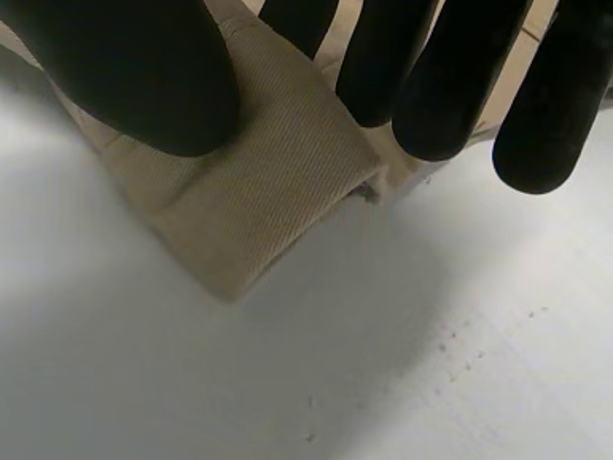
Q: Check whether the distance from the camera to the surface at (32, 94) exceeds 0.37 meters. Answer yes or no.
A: No
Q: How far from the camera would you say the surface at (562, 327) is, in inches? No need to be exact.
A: Approximately 12 inches
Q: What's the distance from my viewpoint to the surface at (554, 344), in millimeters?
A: Approximately 299 millimeters
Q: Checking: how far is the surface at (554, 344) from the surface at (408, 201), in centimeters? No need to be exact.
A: Approximately 10 centimeters
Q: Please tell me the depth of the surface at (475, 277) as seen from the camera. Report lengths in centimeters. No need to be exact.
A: Approximately 31 centimeters
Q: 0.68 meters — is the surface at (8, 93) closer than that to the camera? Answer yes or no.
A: Yes
